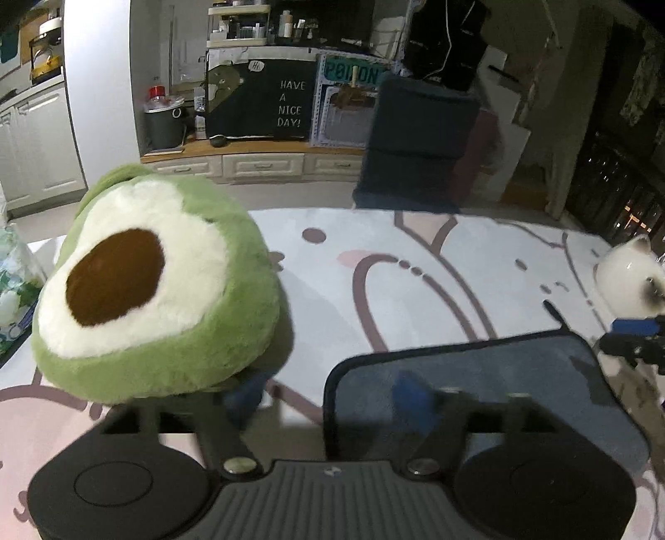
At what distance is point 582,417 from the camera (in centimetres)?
19.7

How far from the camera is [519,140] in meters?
1.767

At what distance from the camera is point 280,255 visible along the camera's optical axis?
283 mm

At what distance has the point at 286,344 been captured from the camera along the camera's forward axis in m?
0.224

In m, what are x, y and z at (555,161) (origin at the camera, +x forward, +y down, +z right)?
(2.070, -1.308, 2.052)

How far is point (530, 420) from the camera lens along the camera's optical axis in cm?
7.9

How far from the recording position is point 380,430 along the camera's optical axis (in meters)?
0.181

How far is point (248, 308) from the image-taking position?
15.5 cm

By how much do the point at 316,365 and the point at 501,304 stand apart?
0.204 m

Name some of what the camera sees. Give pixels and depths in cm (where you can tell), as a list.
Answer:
- green avocado plush (145,286): 13.5 cm
- towel (478,374): 22.1 cm
- dark chair (415,141): 88.2 cm
- plastic bag (16,286)

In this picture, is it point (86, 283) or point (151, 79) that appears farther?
point (151, 79)

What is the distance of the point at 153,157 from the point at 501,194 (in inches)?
99.73

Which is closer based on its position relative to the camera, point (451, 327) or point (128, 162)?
point (451, 327)

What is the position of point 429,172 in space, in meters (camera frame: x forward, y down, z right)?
(0.997, -0.468, 0.347)

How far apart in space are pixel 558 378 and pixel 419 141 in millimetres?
894

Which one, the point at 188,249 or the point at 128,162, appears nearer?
the point at 188,249

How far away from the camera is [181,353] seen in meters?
0.136

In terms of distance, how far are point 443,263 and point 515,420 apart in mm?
256
